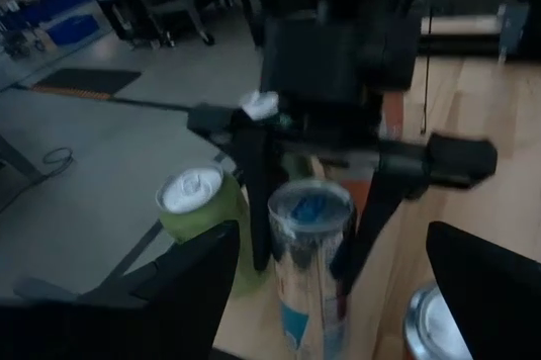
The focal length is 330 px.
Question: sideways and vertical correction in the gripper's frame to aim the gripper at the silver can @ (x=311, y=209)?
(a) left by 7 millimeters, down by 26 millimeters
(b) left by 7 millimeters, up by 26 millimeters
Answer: (a)

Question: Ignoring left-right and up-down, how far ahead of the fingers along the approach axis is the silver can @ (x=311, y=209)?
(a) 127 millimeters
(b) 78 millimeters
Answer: (b)

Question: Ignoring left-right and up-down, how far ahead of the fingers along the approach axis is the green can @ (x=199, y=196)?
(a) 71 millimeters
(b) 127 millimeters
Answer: (b)

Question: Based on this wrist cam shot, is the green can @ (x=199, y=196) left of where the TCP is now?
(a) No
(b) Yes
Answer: (b)

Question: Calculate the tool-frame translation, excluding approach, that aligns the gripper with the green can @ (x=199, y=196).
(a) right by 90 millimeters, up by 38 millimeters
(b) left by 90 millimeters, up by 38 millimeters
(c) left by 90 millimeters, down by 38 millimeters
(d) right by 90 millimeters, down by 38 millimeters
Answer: (c)

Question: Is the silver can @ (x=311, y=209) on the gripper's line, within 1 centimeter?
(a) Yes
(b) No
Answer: (b)

